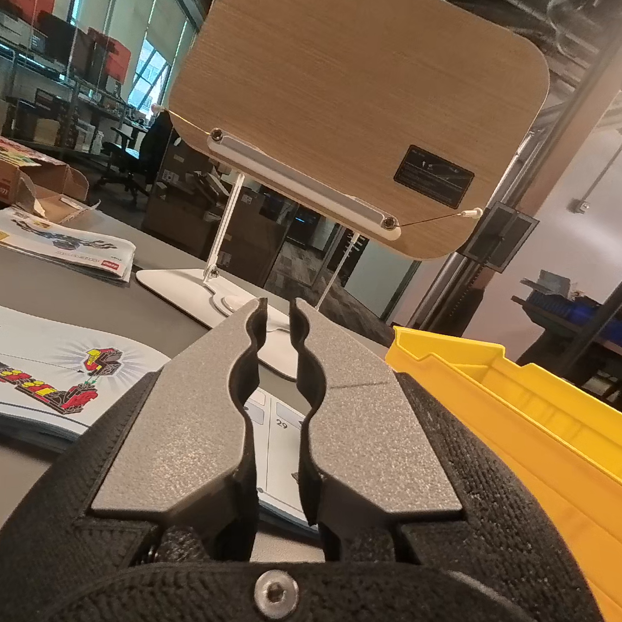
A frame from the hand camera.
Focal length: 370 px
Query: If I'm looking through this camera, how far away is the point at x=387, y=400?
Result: 8.8 cm
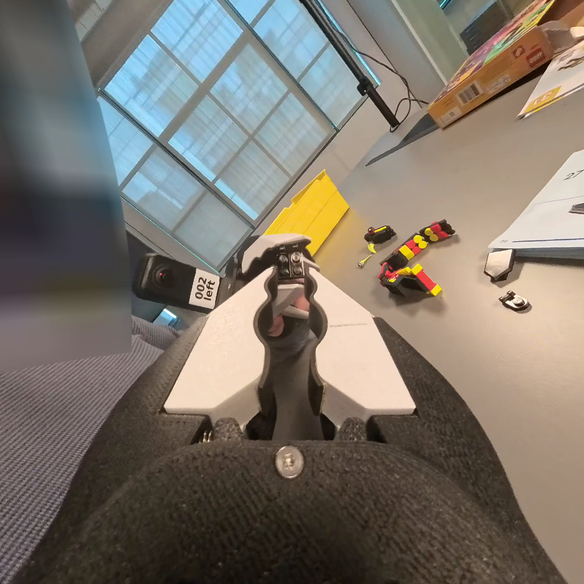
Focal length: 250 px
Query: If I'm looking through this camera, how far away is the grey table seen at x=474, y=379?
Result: 14.1 cm
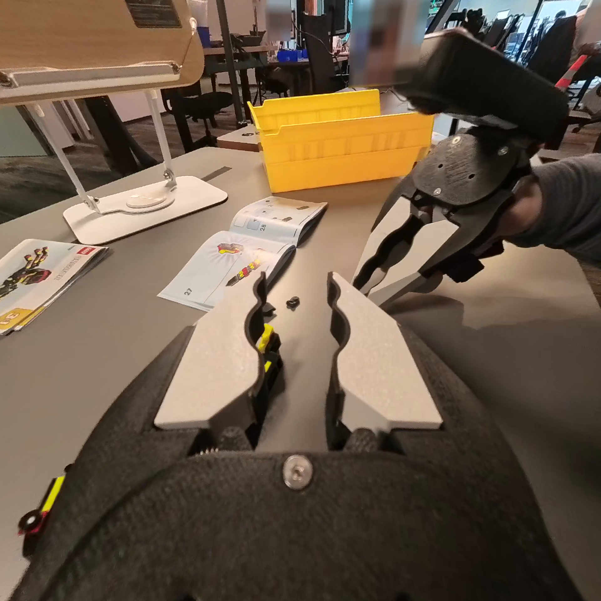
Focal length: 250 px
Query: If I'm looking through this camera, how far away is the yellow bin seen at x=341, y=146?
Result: 40.9 cm
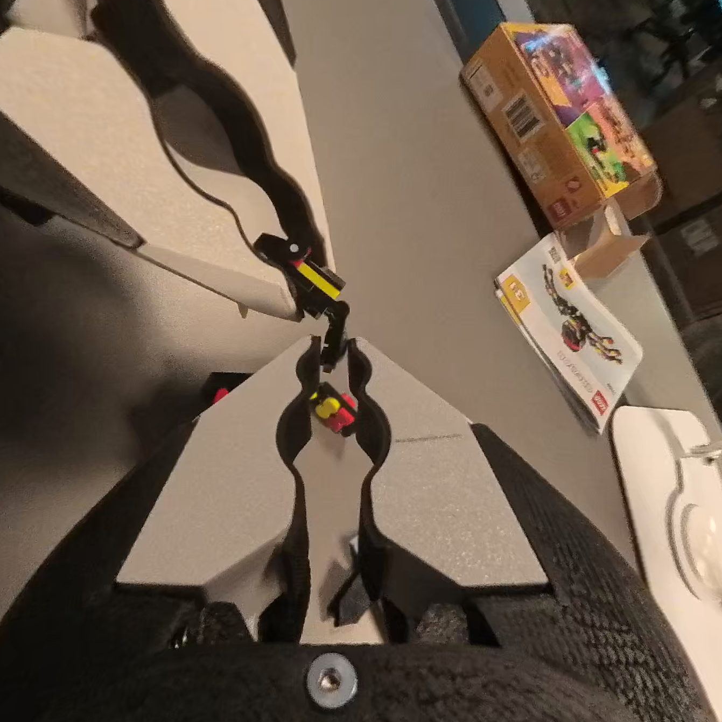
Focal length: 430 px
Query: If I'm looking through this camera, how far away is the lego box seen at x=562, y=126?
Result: 35.0 cm
